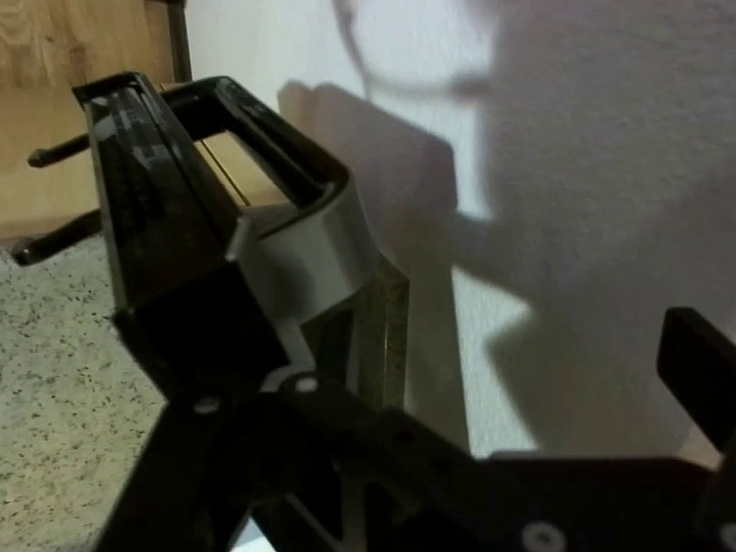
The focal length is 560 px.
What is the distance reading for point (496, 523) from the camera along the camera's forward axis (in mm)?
70

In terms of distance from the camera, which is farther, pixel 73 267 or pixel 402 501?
pixel 73 267

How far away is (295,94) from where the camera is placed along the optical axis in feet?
1.79

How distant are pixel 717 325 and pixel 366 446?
0.484ft

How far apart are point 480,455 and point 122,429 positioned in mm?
293

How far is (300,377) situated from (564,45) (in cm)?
17.9

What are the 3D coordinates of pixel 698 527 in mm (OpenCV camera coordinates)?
(43, 33, 70)

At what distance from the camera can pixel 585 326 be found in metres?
0.24

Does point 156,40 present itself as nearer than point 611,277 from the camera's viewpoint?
No

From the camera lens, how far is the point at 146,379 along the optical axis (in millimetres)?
460

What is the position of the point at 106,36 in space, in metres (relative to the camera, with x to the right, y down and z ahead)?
(-0.487, -0.448, 1.090)

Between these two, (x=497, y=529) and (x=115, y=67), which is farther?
(x=115, y=67)

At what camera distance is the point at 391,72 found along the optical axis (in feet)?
1.19

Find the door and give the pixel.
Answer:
[166, 222]

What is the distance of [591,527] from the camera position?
0.259 feet

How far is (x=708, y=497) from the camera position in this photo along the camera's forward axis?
74 mm

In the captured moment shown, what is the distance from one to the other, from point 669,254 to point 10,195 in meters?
0.57

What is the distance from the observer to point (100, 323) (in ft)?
1.39
